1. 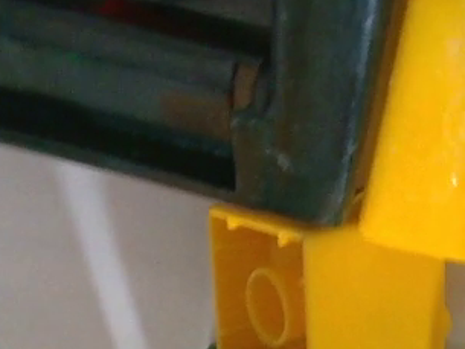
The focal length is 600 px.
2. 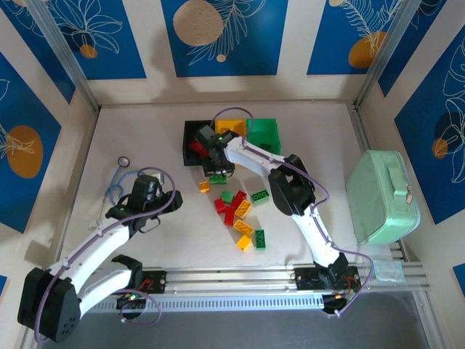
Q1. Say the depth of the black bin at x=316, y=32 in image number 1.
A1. 5.2 cm

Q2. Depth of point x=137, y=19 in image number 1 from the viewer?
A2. 7.6 cm

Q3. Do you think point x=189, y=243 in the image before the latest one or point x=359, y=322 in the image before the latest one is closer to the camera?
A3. point x=359, y=322 in the image before the latest one

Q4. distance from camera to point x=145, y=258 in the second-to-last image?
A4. 12.4 cm

